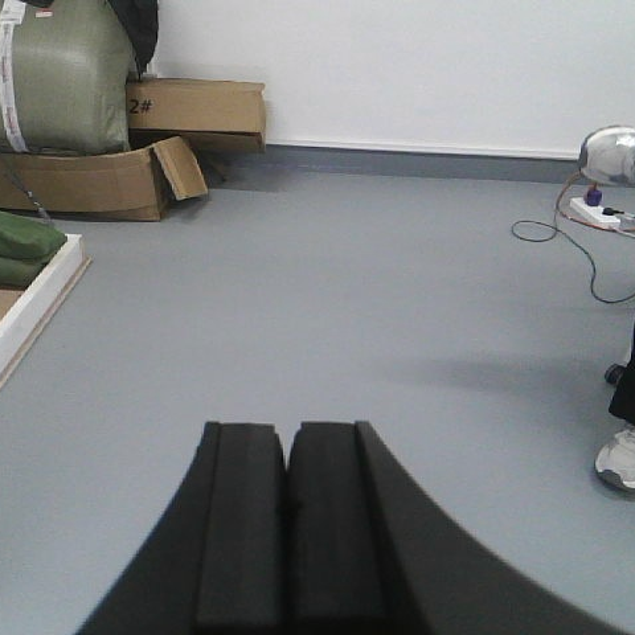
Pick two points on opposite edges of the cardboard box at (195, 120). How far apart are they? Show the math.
Actual size ≈ 25.3 cm
Edges: (194, 149), (198, 80)
Apparent size = √((198 - 194)² + (149 - 80)²) = 69 px
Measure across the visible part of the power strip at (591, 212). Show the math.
Actual size ≈ 19.5 cm
Edges: (570, 202), (618, 226)
Apparent size = √((618 - 570)² + (226 - 202)²) = 54 px
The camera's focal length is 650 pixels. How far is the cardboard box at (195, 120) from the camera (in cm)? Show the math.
Distance = focal length · actual size / apparent size = 650 · 25.3 / 69 = 238.3 cm
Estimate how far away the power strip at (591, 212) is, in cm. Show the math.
Distance = focal length · actual size / apparent size = 650 · 19.5 / 54 = 234.7 cm
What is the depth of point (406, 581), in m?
0.083
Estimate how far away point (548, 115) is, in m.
2.549
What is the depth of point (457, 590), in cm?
8.1
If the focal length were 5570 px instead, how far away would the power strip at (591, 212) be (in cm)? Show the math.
Distance = focal length · actual size / apparent size = 5570 · 19.5 / 54 = 2011.4 cm
